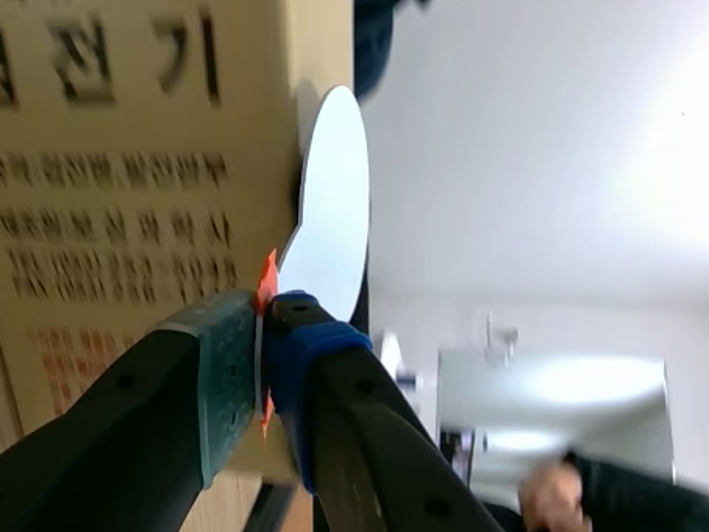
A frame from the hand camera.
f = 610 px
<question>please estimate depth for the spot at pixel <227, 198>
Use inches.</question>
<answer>6.3 inches</answer>
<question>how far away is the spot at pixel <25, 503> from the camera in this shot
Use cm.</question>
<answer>6.0 centimetres</answer>
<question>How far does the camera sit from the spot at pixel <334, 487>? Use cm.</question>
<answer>8.8 centimetres</answer>
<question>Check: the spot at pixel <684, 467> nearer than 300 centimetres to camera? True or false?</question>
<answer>True</answer>
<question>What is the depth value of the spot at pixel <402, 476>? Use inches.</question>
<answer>2.8 inches</answer>
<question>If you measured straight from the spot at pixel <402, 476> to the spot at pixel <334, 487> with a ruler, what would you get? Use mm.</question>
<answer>21 millimetres</answer>
